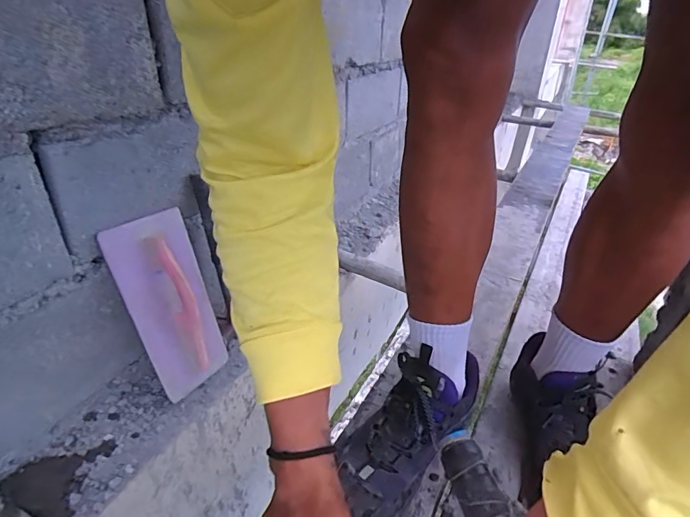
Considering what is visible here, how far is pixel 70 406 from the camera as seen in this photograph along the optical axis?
65.7 cm

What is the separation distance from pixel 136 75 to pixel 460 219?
493 millimetres

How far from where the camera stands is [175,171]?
71.9 cm

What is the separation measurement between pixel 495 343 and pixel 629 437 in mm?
591

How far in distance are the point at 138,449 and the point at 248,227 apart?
51.1 centimetres

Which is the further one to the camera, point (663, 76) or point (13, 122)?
point (13, 122)

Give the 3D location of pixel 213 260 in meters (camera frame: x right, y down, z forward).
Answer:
(-0.240, 0.003, 0.814)

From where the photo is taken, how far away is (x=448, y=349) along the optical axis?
1.714 ft

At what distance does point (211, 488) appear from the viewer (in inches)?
31.11

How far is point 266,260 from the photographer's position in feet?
1.07

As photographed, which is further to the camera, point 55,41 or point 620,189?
point 55,41

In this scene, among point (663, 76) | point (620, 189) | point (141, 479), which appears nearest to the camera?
point (663, 76)

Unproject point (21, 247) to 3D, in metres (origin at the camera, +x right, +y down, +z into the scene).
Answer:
(-0.394, -0.014, 0.548)

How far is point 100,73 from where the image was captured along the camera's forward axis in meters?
0.58

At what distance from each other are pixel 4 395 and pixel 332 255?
50.8cm

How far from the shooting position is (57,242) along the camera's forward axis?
1.922ft

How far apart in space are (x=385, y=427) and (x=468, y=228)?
0.857ft

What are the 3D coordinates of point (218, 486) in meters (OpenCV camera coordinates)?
(-0.231, 0.418, 0.813)

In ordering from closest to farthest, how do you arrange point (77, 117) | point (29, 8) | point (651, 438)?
point (651, 438) → point (29, 8) → point (77, 117)

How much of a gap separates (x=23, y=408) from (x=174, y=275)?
0.26 m

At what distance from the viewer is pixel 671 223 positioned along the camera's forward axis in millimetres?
369

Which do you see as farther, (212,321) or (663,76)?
(212,321)

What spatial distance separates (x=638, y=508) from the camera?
0.20 m
